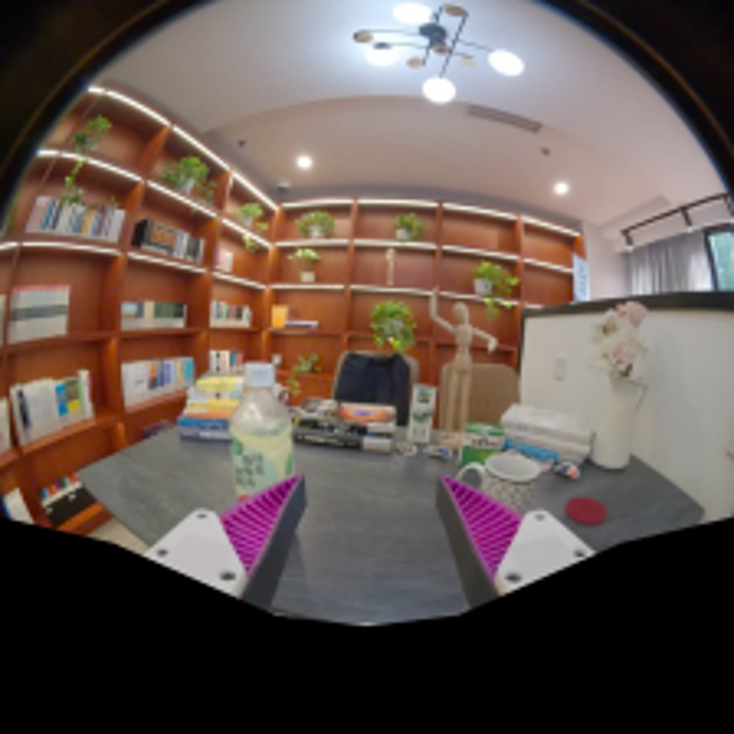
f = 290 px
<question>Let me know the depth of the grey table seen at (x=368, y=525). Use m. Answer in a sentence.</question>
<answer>I'd say 0.32 m.</answer>
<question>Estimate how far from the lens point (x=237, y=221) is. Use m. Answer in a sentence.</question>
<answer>Point (x=237, y=221) sits about 2.15 m away.</answer>
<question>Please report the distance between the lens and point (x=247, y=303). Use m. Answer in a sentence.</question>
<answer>Its depth is about 2.73 m.</answer>
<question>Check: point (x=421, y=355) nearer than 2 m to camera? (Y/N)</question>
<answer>N</answer>
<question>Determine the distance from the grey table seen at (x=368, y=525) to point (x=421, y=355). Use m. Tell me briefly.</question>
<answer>About 2.35 m.</answer>
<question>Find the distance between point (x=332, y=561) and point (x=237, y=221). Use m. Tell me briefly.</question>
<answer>Best guess: 2.68 m.</answer>
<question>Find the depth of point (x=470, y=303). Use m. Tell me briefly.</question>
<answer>2.50 m.</answer>
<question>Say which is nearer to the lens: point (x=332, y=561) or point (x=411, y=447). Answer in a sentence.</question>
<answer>Point (x=332, y=561) is in front.</answer>
